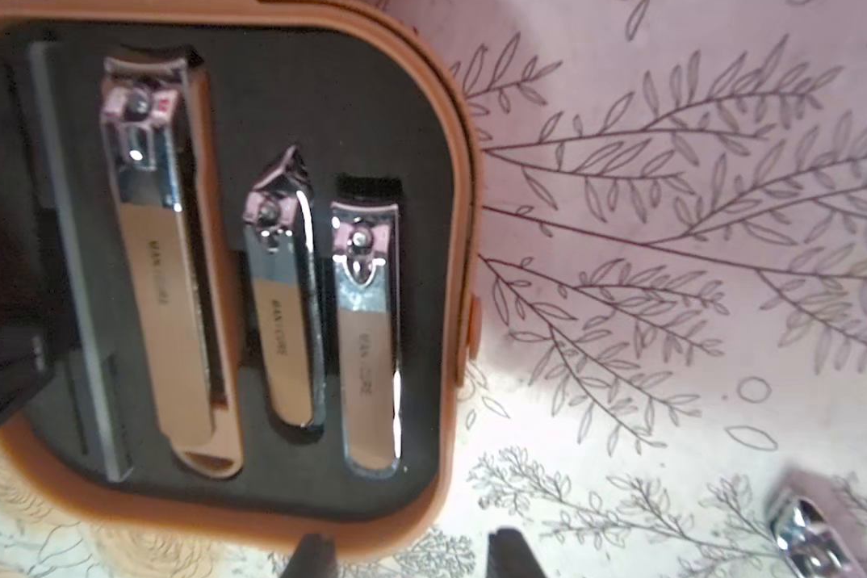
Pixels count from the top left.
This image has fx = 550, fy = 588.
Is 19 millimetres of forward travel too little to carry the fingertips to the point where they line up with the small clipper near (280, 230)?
yep
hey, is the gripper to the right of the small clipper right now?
yep
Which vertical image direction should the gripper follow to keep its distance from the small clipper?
down
